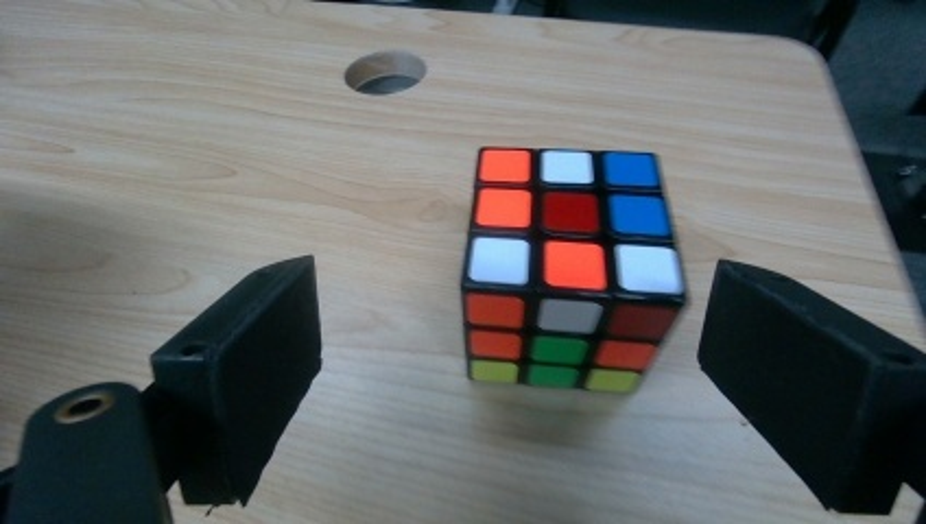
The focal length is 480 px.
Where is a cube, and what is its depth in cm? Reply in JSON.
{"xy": [573, 280], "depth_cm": 12.1}
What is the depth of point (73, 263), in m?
0.202
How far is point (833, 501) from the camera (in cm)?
6.7
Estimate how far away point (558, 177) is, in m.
0.144
